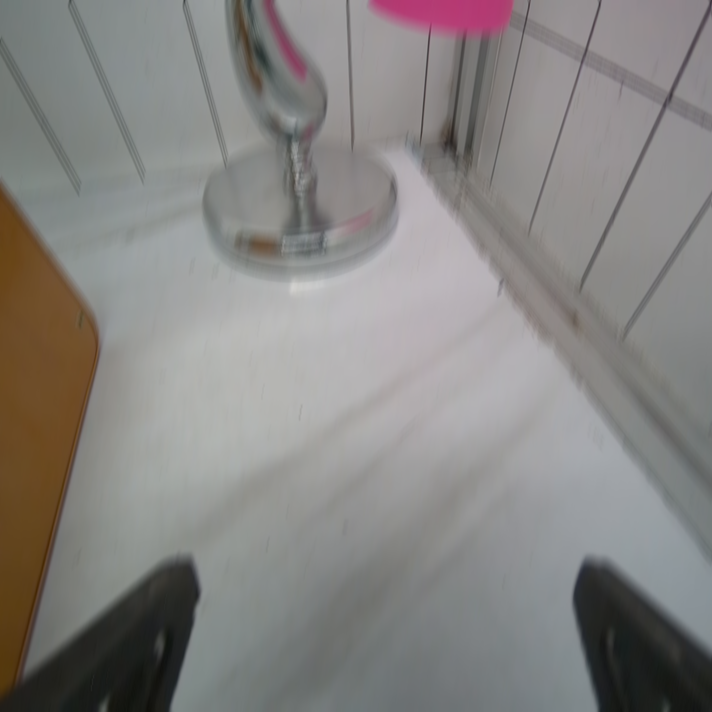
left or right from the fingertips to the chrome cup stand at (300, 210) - Left.
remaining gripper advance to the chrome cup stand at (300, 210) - 9 inches.
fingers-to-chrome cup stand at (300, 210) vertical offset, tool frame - 2 inches up.
